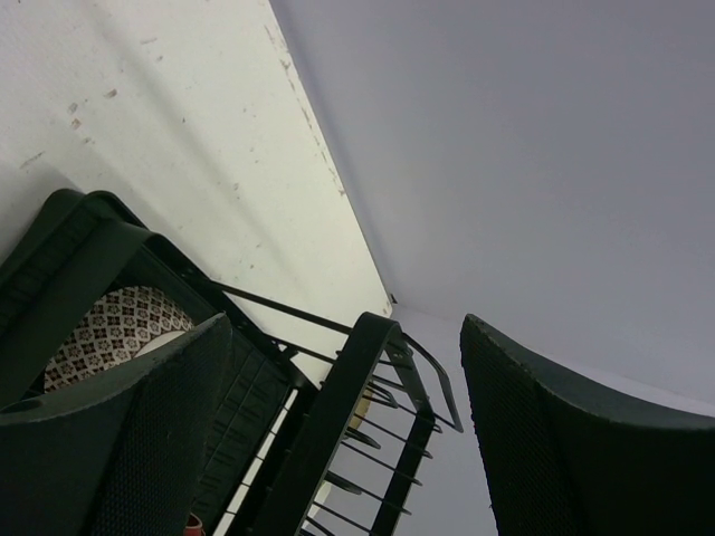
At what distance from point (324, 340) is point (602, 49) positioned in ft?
1.93

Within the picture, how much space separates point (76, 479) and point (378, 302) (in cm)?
90.7

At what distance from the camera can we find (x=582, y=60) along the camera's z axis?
381mm

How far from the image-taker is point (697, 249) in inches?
20.03

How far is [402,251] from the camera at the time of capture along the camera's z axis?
85.1cm

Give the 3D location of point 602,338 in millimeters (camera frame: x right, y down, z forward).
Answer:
(437, 124, 794)

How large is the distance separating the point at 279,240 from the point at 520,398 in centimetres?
51.7

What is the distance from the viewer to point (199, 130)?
421 mm

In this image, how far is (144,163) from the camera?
37.9 centimetres

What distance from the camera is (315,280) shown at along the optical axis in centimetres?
69.9

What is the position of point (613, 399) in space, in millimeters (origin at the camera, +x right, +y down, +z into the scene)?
(46, 24, 79)

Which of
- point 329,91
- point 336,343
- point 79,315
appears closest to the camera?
point 79,315

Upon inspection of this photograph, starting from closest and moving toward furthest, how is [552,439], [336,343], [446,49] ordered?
[552,439], [446,49], [336,343]

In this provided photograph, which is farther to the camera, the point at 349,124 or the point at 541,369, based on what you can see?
the point at 349,124

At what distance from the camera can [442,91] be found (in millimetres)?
476

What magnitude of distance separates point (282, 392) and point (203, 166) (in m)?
0.34

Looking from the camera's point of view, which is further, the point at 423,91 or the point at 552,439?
the point at 423,91

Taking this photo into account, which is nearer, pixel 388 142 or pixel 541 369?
pixel 541 369

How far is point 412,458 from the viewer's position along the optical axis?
0.36 metres

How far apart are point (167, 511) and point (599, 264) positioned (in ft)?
2.10

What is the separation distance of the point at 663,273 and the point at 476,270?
0.29 m

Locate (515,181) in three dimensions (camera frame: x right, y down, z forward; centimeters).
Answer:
(19.0, -11.3, 54.7)

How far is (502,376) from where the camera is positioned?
0.10m
